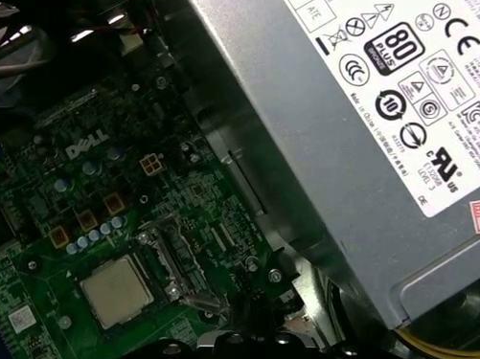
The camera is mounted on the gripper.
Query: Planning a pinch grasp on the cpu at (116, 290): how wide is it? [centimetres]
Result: 3.2 centimetres or so.
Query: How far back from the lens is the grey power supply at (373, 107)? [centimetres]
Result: Its depth is about 8.4 centimetres.
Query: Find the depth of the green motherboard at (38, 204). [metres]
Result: Its depth is about 0.222 metres.
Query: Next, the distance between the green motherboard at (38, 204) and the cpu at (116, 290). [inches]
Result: approx 2.7 inches
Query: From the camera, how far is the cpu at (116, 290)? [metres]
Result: About 0.211 metres from the camera.
